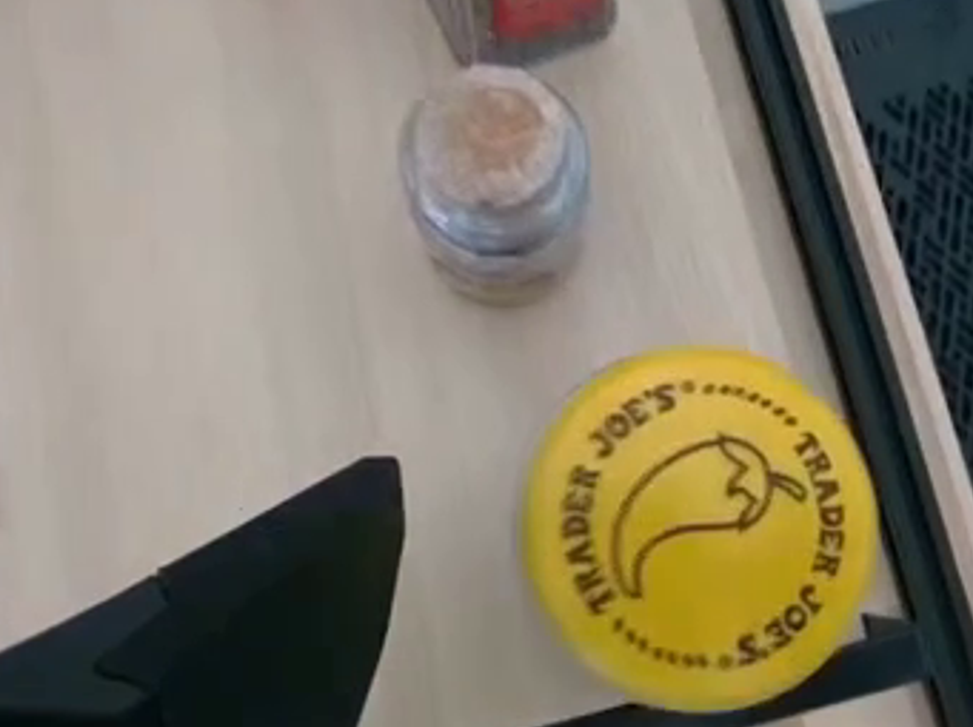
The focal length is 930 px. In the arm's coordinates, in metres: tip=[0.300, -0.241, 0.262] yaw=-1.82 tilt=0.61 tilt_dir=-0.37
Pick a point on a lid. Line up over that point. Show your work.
Lid: at (700, 494)
Going straight down, the gripper lands at: (684, 511)
Offset right in the image ~ 0.001 m
Offset up in the image ~ 0.002 m
Image right, in the arm's axes = (cos(yaw), sin(yaw)) = (cos(-1.82), sin(-1.82)) = (-0.247, -0.969)
Image up, in the arm's axes = (-sin(yaw), cos(yaw)) = (0.969, -0.247)
Move = offset right * image right + offset up * image up = 0.001 * (-0.247, -0.969) + 0.002 * (0.969, -0.247) = (0.002, -0.001) m
Target = tip + move = (0.300, -0.241) + (0.002, -0.001) = (0.302, -0.242) m
Length of the move = sqrt(0.002**2 + (-0.001)**2) = 0.002 m
Lined up to begin with (within 0.02 m)? 0.002 < 0.02, so yes
